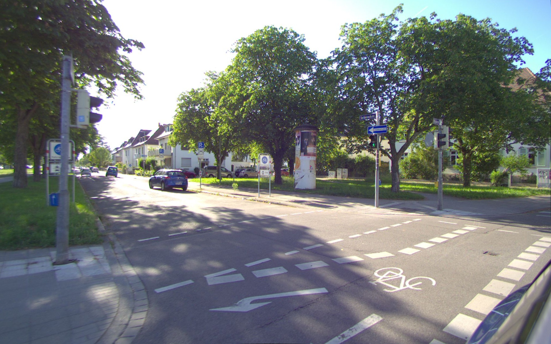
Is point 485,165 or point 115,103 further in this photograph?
point 485,165

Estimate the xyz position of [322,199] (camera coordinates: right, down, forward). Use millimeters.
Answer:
(2318, 1369, 13035)

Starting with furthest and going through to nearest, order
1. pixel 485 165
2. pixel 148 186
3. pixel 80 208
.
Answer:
pixel 485 165 → pixel 148 186 → pixel 80 208

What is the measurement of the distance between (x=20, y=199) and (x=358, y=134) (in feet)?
66.0

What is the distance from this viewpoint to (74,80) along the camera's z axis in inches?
200

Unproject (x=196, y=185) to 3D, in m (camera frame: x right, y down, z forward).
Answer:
(-6.08, 1.29, 23.09)

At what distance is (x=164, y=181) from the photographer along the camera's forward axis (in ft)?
63.2

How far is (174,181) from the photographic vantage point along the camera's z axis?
1937cm

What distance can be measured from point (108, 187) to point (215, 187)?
8.70m

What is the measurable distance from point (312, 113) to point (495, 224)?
14023 mm

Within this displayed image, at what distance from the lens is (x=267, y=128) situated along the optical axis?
2107 centimetres

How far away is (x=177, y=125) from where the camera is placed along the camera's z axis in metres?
29.1

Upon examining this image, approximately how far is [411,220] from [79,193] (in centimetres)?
1530

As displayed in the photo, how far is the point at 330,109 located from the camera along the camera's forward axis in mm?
14804

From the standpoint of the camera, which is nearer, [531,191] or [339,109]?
[339,109]

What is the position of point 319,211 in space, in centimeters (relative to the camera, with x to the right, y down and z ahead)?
(166, 143, 1000)

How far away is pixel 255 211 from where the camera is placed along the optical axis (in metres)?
9.81

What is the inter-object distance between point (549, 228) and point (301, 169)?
39.2ft

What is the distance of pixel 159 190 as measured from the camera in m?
18.5

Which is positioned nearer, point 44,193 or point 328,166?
point 44,193

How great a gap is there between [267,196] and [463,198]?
9.30 m

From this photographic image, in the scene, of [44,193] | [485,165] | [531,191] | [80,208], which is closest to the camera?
[80,208]

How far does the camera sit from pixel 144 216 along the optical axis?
9.07 metres
